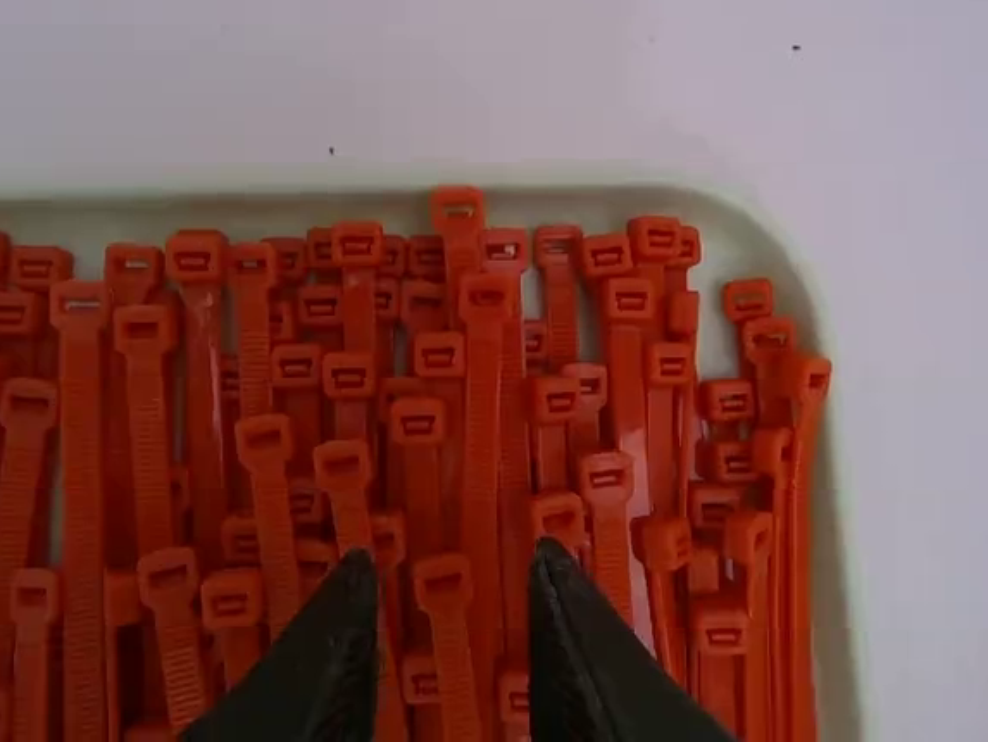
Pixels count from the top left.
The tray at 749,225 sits 3.6 in from the gripper's fingertips.
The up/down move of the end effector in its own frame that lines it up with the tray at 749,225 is 1.3 in up.
